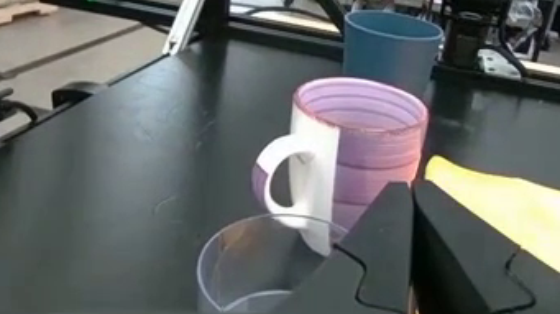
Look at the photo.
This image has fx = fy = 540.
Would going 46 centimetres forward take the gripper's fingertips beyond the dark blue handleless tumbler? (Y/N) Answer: Y.
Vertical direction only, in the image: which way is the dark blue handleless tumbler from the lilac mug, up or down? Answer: up
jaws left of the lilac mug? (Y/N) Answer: N.
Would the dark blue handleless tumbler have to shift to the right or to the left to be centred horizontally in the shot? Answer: left
